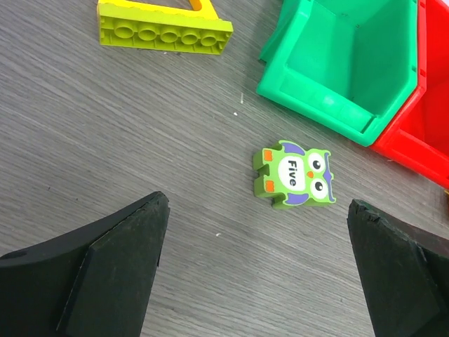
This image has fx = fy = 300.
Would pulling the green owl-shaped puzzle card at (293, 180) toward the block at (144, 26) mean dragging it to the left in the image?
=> Yes
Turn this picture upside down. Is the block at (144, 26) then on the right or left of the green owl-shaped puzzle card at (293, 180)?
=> Right
